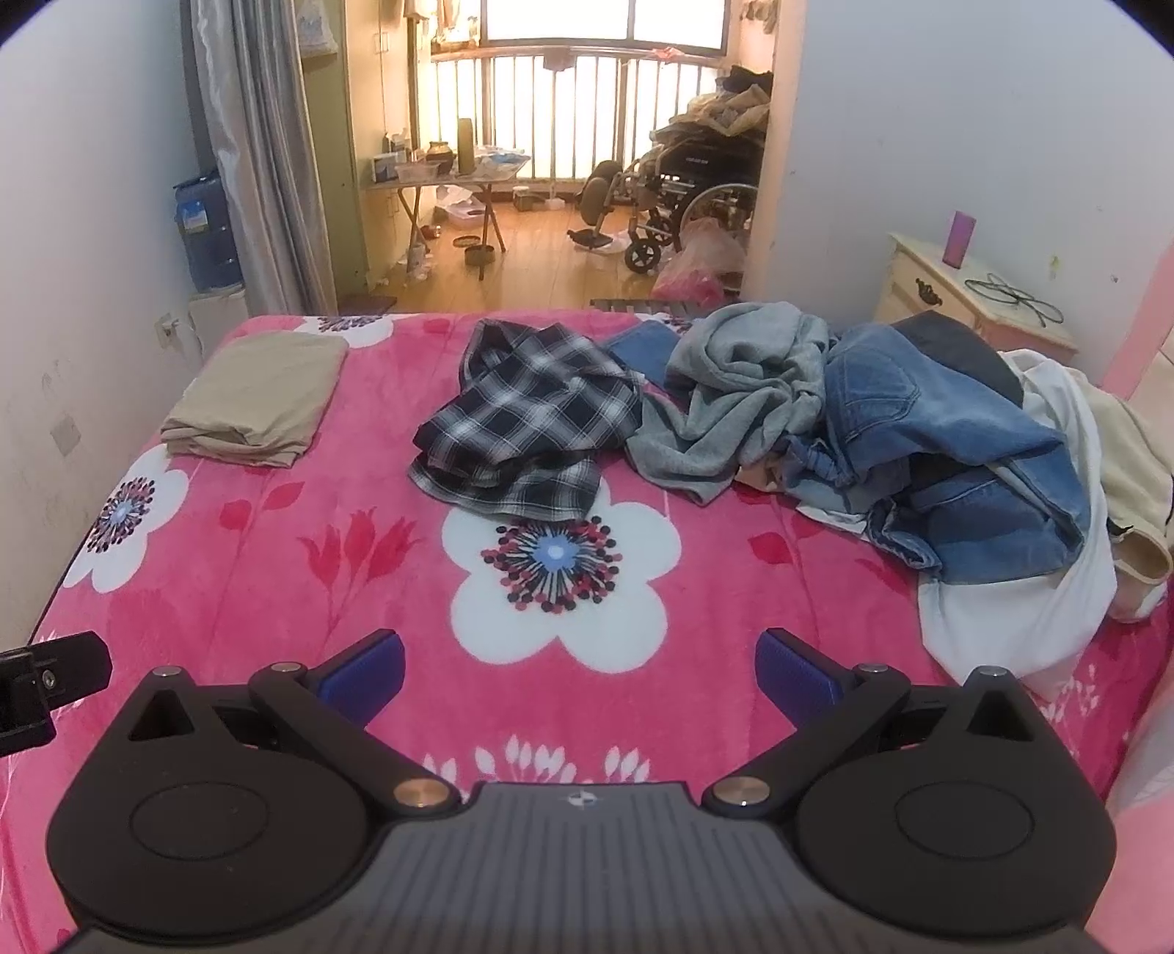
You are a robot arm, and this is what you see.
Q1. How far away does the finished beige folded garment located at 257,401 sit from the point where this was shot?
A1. About 24.1 inches.

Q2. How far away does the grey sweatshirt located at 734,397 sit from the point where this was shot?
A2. About 23.6 inches.

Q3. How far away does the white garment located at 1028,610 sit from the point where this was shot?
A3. About 15.4 inches.

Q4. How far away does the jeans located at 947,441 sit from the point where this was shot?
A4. About 17.7 inches.

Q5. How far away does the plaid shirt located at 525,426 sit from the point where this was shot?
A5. About 21.6 inches.

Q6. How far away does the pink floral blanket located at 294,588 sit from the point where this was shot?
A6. About 18.5 inches.

